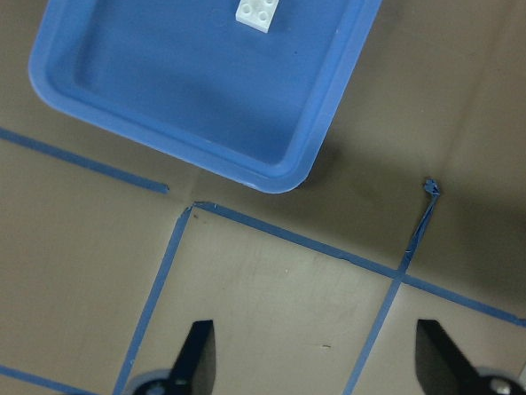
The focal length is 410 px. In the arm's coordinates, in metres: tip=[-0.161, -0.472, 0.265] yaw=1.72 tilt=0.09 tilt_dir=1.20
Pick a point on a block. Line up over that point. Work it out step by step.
Block: at (259, 3)
Where the gripper would land: (277, 201)
Gap right in the image ≈ -0.017 m
Gap up in the image ≈ 0.189 m
Image right, in the arm's axes = (cos(yaw), sin(yaw)) = (cos(1.72), sin(1.72)) = (-0.149, 0.989)
Image up, in the arm's axes = (-sin(yaw), cos(yaw)) = (-0.989, -0.149)
Move = gap right · image right + gap up · image up = -0.017 · (-0.149, 0.989) + 0.189 · (-0.989, -0.149) = (-0.184, -0.045) m
Goal = tip + move = (-0.161, -0.472) + (-0.184, -0.045) = (-0.345, -0.517) m
Distance to move = √((-0.184)² + (-0.045)²) = 0.189 m
Lined up before the move (within 0.02 m)? 0.189 ≥ 0.02, so no
